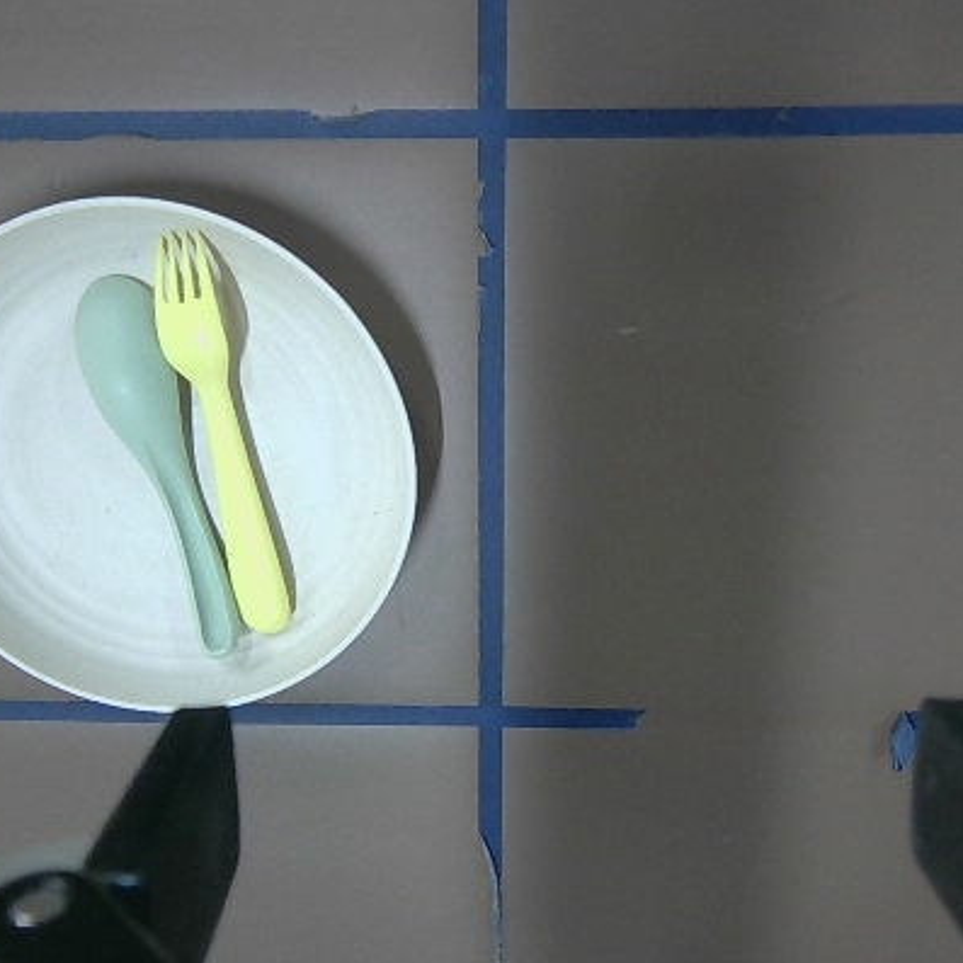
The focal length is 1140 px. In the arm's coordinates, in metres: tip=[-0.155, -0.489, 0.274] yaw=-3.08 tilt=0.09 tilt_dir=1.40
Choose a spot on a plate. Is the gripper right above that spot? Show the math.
Plate: pixel (10, 508)
Going straight down, the gripper lands at: (552, 343)
Gap right in the picture: about -0.211 m
Gap up in the picture: about -0.061 m
Picture right, in the arm's axes = (cos(yaw), sin(yaw)) = (cos(-3.08), sin(-3.08)) = (-0.998, -0.062)
Picture up, in the arm's axes = (-sin(yaw), cos(yaw)) = (0.062, -0.998)
Move = gap right * picture right + gap up * picture up = -0.211 * (-0.998, -0.062) + (-0.061) * (0.062, -0.998) = (0.207, 0.074) m
New position = tip + move = (-0.155, -0.489) + (0.207, 0.074) = (0.052, -0.415) m
Distance to move = sqrt(0.207^2 + 0.074^2) = 0.220 m
Lined up (within 0.02 m)? 0.220 >= 0.02, so no
